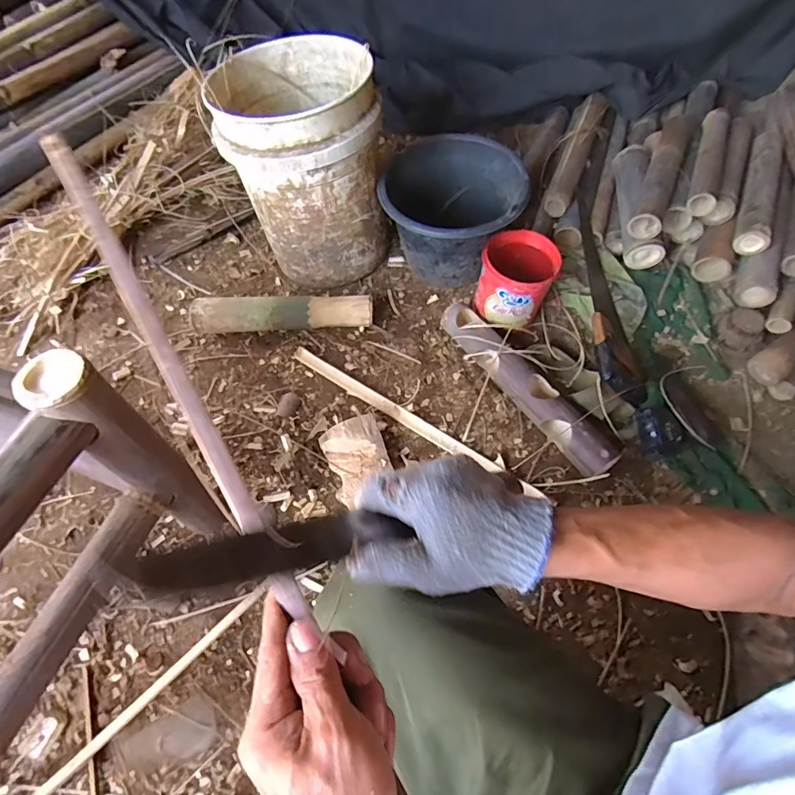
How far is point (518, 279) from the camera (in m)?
0.86
